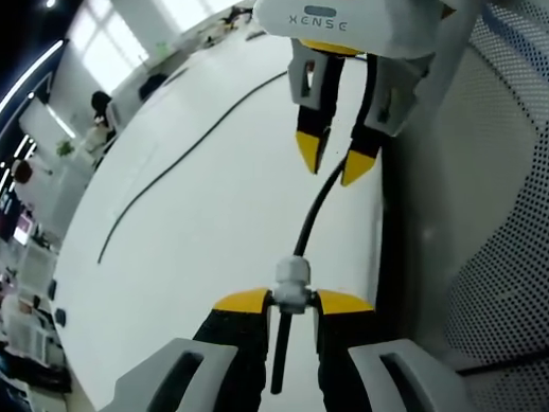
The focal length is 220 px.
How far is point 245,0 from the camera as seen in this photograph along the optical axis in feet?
5.100

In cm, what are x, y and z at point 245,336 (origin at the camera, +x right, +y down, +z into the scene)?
(-1.1, 4.8, 7.2)

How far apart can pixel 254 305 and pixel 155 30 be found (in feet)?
10.124

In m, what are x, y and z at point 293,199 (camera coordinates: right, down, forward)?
(0.022, -0.008, 0.272)

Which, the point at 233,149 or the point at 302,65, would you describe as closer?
the point at 302,65

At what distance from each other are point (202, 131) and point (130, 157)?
366 mm

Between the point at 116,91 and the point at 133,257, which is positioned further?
the point at 116,91

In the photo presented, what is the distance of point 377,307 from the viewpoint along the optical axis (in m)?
0.175

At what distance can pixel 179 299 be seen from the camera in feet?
0.878

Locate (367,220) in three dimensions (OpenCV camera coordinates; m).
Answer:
(0.095, 0.016, 0.218)

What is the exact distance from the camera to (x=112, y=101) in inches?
62.00

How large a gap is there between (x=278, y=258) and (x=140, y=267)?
263 millimetres

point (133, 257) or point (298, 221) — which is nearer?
point (298, 221)

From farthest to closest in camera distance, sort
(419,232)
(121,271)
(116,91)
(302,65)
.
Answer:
(116,91)
(121,271)
(419,232)
(302,65)

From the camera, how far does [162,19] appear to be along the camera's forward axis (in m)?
1.671

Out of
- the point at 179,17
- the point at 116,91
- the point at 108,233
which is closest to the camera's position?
the point at 108,233

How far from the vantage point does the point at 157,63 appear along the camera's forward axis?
213.0 cm

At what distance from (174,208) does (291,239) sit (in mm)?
234

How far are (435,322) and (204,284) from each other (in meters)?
0.259

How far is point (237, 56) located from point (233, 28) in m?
0.727

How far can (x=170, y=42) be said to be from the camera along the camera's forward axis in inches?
77.07

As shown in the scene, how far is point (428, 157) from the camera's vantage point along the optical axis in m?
0.216

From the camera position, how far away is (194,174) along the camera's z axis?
0.393 m
